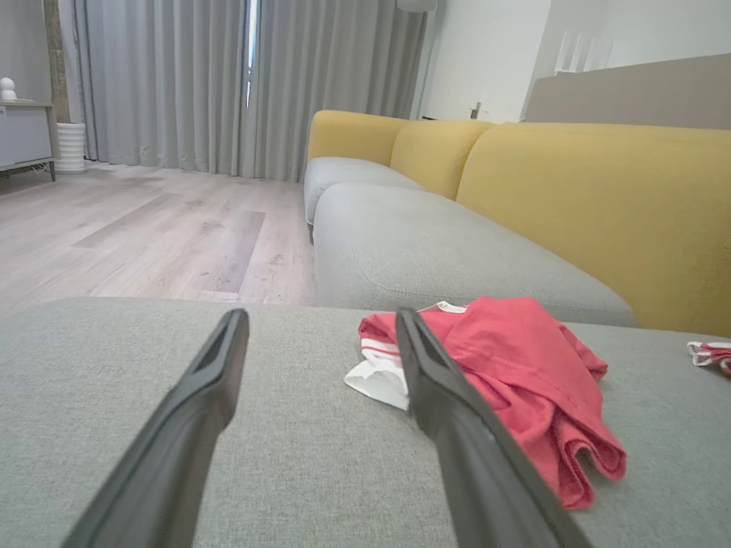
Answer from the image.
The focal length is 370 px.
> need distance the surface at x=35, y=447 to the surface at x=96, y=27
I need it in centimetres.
Around 397.5 cm, point to point.
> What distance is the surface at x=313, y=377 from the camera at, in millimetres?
Its depth is about 305 mm.
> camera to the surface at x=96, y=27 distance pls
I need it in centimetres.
284.8 cm or so.
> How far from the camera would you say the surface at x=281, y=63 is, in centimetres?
I'd estimate 325.3 cm.
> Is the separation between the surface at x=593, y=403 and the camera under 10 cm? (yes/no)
No
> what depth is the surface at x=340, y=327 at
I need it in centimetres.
Roughly 40.6 cm.
